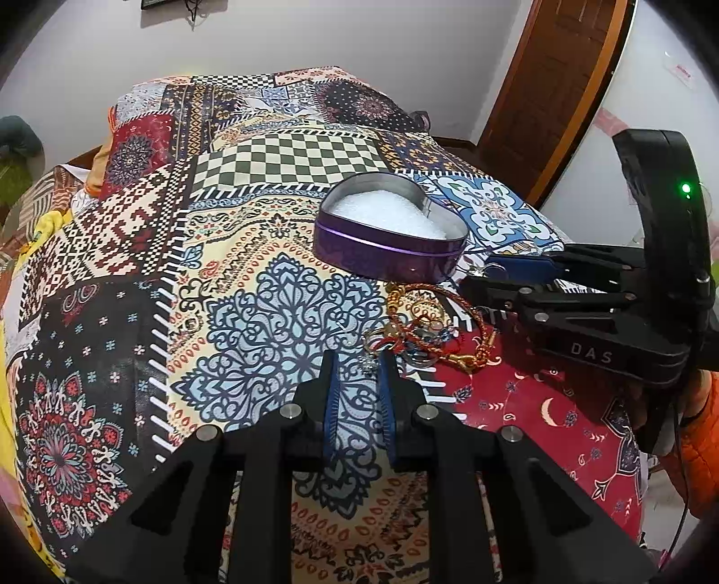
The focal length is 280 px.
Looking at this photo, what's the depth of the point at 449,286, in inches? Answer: Looks like 7.0in.
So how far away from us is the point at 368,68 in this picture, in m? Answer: That's 1.190m.
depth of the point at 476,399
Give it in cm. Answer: Approximately 11.6cm.
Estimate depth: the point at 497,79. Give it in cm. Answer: It's roughly 143.2cm from the lens.
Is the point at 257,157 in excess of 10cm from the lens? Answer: Yep.
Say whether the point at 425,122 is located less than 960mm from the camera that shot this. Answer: Nope.
